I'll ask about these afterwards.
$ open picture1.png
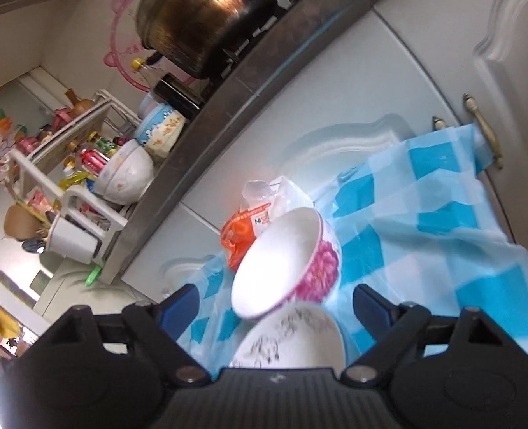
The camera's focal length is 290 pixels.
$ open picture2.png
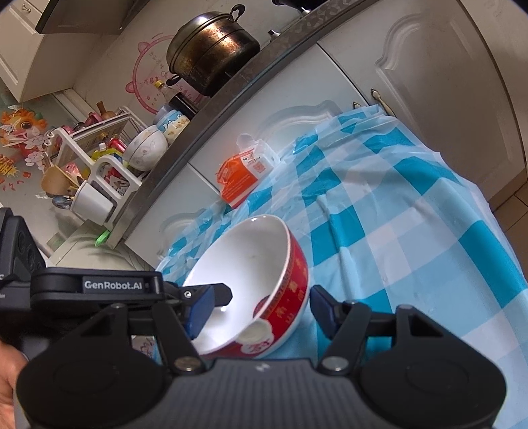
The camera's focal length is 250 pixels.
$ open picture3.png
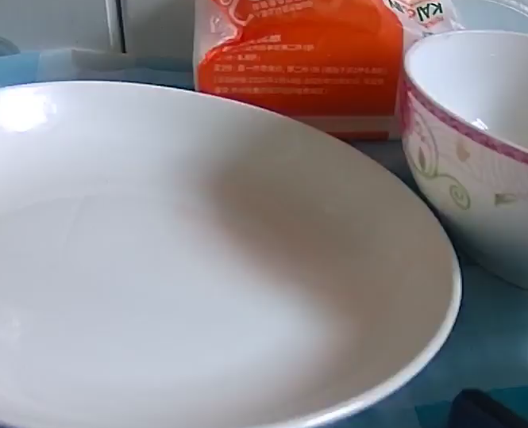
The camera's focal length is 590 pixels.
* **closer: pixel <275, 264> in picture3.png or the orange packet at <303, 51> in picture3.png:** pixel <275, 264> in picture3.png
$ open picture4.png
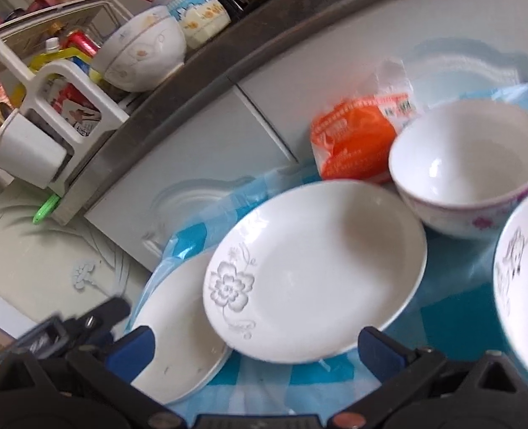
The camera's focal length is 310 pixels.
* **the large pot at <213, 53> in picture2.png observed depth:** 567 mm
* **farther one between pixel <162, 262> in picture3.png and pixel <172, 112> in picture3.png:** pixel <172, 112> in picture3.png
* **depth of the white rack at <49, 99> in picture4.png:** 371 mm
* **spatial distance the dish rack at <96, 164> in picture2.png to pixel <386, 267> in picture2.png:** 734 mm
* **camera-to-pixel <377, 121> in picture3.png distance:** 247 mm
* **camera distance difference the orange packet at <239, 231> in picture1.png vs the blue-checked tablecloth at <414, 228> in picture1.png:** 143 mm
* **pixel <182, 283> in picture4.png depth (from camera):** 356 mm
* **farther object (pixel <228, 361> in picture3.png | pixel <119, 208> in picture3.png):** pixel <119, 208> in picture3.png
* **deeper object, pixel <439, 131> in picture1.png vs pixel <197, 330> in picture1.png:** pixel <197, 330> in picture1.png
